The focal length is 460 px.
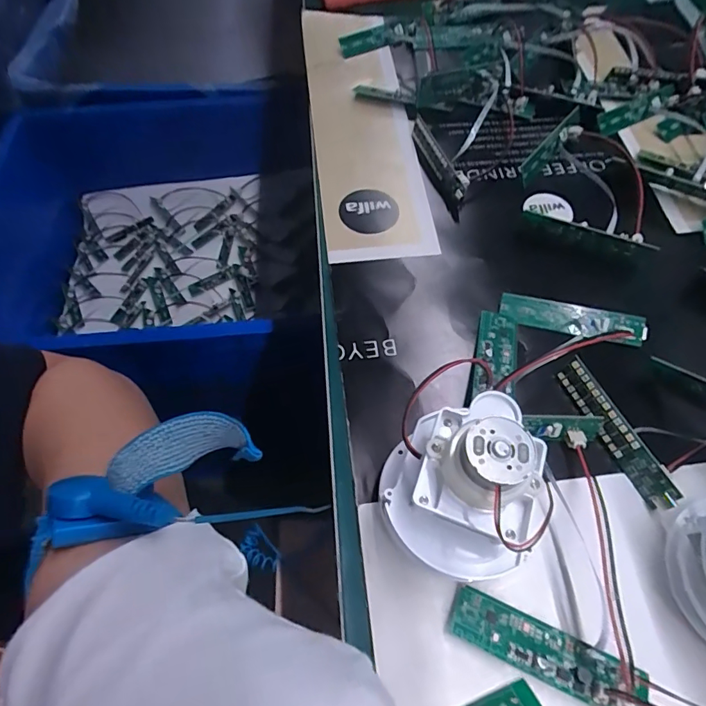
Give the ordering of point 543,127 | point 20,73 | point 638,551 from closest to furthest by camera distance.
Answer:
point 638,551 → point 543,127 → point 20,73

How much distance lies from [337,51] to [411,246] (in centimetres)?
24.0

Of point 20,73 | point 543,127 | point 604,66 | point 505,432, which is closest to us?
point 505,432

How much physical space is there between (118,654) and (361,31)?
0.492 m

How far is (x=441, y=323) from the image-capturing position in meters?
0.281

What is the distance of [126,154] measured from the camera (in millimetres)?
802

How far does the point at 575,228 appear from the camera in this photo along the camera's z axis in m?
0.296

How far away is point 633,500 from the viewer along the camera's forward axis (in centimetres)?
23.0

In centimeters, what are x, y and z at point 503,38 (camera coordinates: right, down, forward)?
(13.9, -29.1, 42.5)

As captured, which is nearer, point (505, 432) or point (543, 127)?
point (505, 432)

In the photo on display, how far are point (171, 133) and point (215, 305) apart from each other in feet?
0.945

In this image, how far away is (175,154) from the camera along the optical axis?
776mm

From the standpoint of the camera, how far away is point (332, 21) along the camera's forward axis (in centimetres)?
41.7

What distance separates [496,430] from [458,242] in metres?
0.190

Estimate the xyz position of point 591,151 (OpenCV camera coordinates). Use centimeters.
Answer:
(18.7, -15.8, 36.0)

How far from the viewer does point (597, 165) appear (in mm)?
349

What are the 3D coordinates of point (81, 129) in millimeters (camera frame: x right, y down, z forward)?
(-449, -370, 760)

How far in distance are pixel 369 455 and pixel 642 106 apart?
369 mm

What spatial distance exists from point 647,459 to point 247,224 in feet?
2.178

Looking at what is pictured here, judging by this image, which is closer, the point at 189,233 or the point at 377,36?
the point at 377,36

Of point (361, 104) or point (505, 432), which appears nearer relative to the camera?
point (505, 432)

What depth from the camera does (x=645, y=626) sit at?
206mm

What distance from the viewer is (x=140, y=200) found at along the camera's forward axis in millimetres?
781
